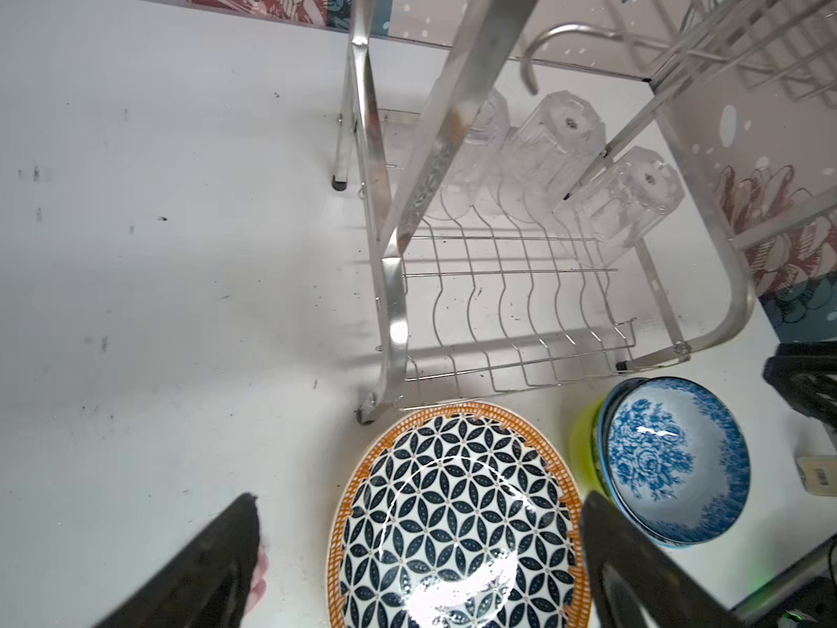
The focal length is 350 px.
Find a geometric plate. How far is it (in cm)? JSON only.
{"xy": [450, 517], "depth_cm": 28.4}
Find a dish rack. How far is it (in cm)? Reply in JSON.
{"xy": [392, 283], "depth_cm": 19.2}
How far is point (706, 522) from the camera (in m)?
0.284
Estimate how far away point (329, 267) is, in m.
0.346
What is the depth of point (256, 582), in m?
0.230
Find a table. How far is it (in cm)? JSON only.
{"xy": [107, 272], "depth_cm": 28.5}
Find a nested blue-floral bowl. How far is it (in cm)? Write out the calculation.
Position in the image: (672, 462)
Endpoints: (597, 472), (747, 450)
Size in the image = √((747 - 597)² + (472 - 450)²) = 152 px
Actual size ≈ 12.8 cm
Distance = focal length × actual size / size in the image = 350 × 12.8 / 152 = 29.5 cm
